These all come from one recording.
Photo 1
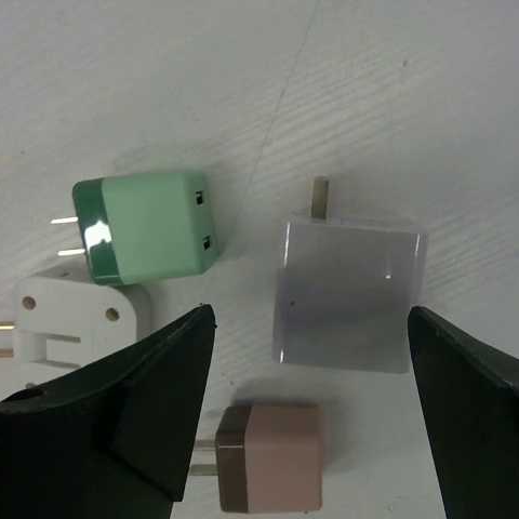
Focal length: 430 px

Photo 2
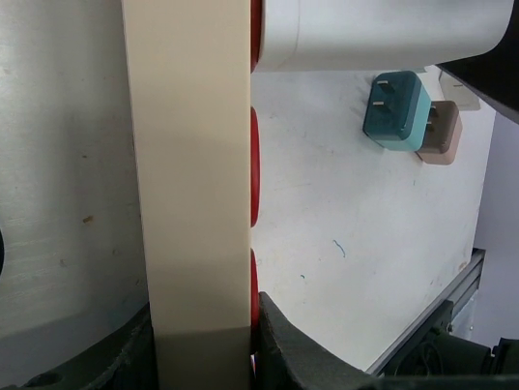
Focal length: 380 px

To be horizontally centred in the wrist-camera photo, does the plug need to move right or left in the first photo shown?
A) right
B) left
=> A
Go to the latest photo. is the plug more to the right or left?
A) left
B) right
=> B
